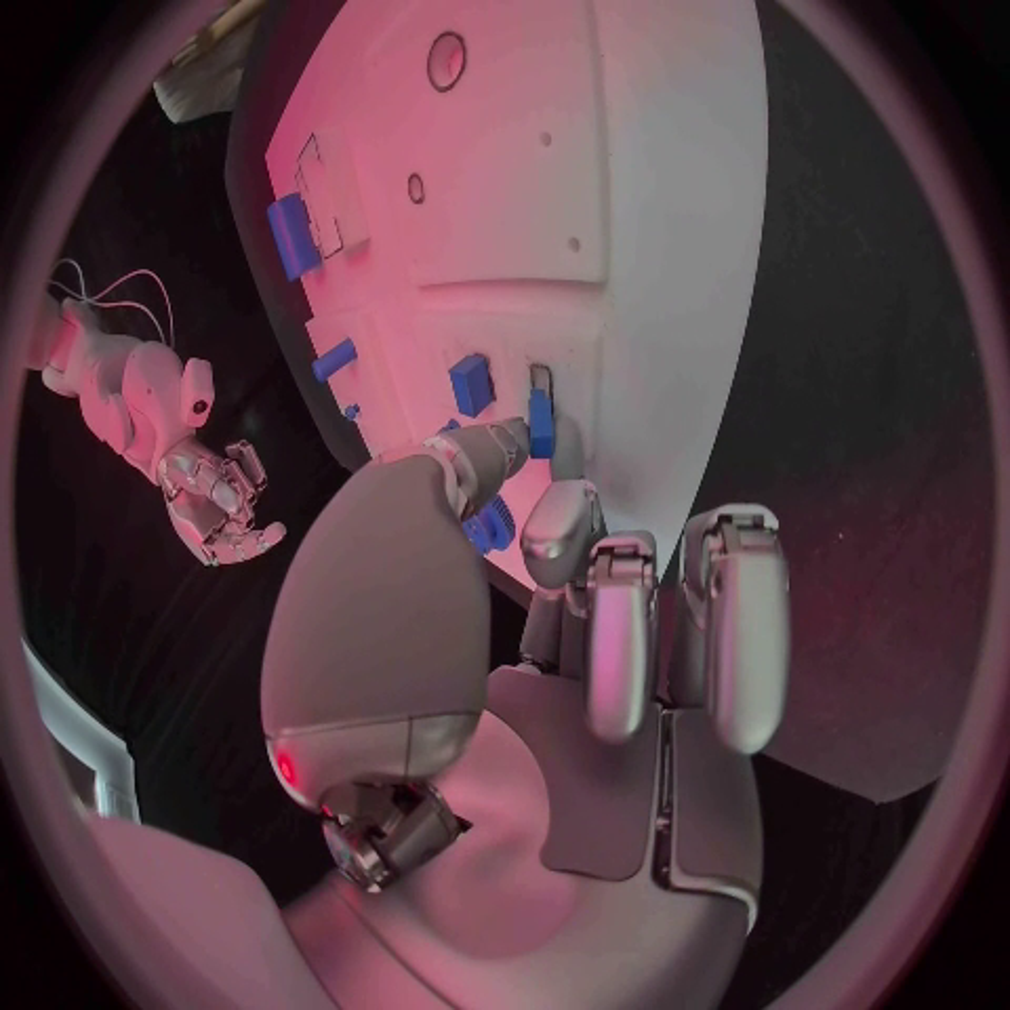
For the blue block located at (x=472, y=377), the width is 1.9 cm.
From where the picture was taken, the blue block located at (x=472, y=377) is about 12.8 cm away.
